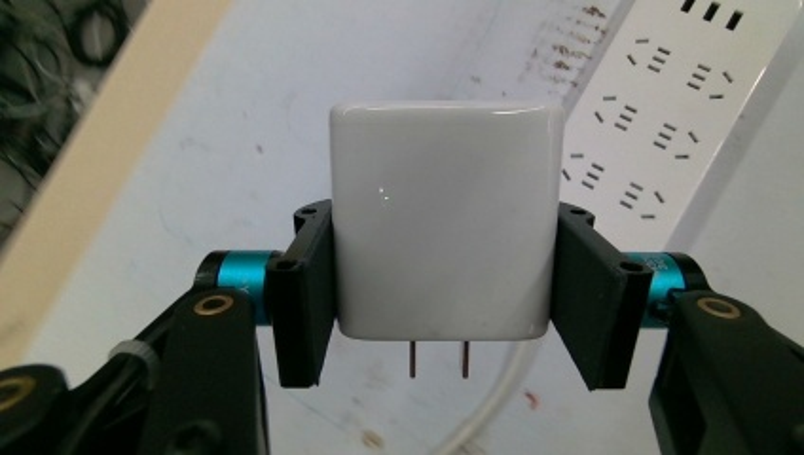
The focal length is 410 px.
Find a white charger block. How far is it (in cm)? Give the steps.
Location: (448, 165)
Endpoints: (446, 103), (446, 338)
Apparent size = 338 − 103 = 235 px
Real size ≈ 5.3 cm
Distance from the camera = focal length × real size ÷ apparent size = 410 × 5.3 ÷ 235 = 9.2 cm
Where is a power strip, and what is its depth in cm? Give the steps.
Location: (691, 52)
Endpoints: (601, 62), (727, 134)
Apparent size = √((727 − 601)² + (134 − 62)²) = 145 px
Real size ≈ 8.5 cm
Distance from the camera = focal length × real size ÷ apparent size = 410 × 8.5 ÷ 145 = 24.0 cm
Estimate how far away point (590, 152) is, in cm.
25.5
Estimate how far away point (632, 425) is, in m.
0.261
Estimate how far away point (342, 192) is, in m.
0.091
